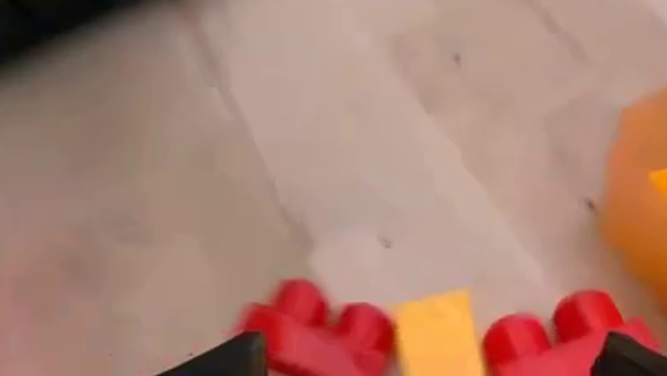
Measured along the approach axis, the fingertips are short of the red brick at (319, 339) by 5.1in.
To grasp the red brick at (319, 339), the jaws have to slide left.
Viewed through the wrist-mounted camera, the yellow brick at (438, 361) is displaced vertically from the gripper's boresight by 2.8in down.
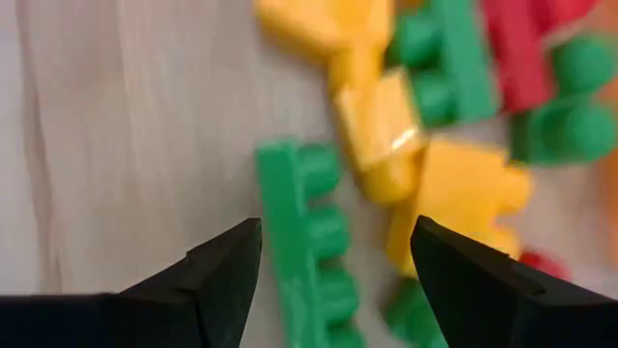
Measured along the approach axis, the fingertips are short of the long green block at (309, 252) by 1.4in.
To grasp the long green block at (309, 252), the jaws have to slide left.
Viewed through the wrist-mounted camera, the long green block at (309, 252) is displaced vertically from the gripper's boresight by 1.3in down.
